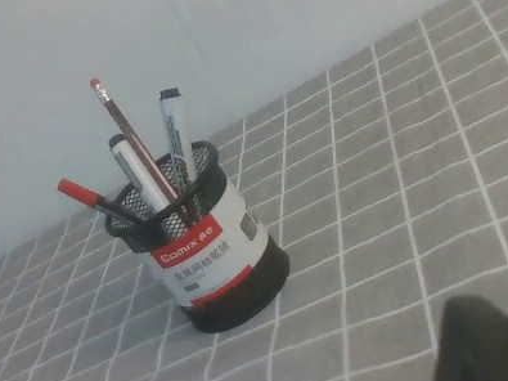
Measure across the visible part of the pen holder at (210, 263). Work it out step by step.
Physical size ≈ 7.6 cm
Edge pixels: (154, 274), (248, 211)
Size in the image = √((248 - 154)² + (274 - 211)²) = 113 px
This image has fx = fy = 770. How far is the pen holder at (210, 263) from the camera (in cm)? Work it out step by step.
Depth = focal length · physical size / size in the image = 770 · 7.6 / 113 = 51.8 cm
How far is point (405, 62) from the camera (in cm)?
69.4
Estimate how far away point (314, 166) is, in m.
0.644
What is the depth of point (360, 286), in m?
0.481
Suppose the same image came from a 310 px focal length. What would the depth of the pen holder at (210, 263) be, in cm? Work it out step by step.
Depth = focal length · physical size / size in the image = 310 · 7.6 / 113 = 20.8 cm
